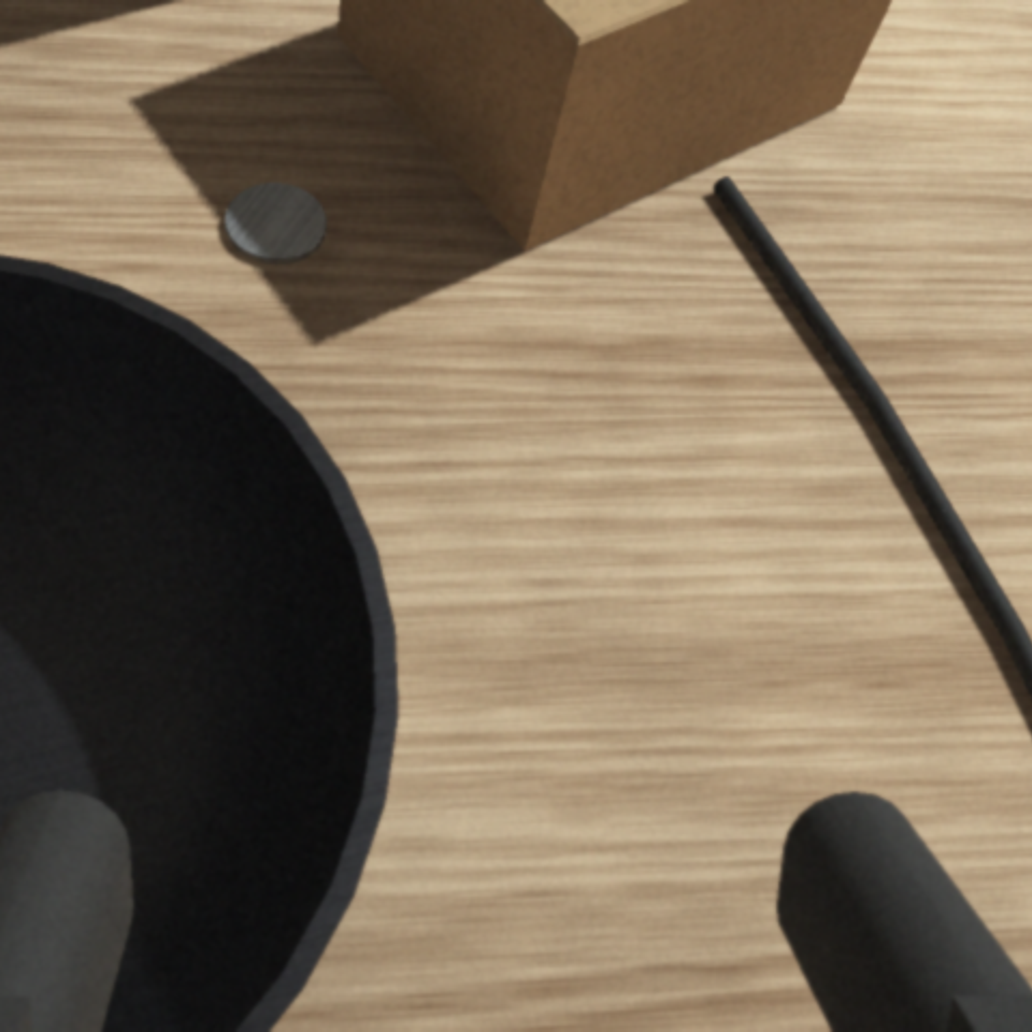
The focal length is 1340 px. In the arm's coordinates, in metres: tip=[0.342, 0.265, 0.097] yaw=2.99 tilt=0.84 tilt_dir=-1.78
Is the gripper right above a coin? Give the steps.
Coin: at (276, 224)
Spot straight below the gripper: (394, 999)
Offset right in the image ≈ -0.024 m
Offset up in the image ≈ 0.148 m
Image right, in the arm's axes = (cos(yaw), sin(yaw)) = (cos(2.99), sin(2.99)) = (-0.989, 0.151)
Image up, in the arm's axes = (-sin(yaw), cos(yaw)) = (-0.151, -0.989)
Move = offset right × image right + offset up × image up = -0.024 × (-0.989, 0.151) + 0.148 × (-0.151, -0.989) = (0.001, -0.150) m
Target = tip + move = (0.342, 0.265) + (0.001, -0.150) = (0.343, 0.115) m
Distance to move = √(0.001² + (-0.150)²) = 0.150 m
Lined up (within 0.02 m)? 0.150 ≥ 0.02, so no
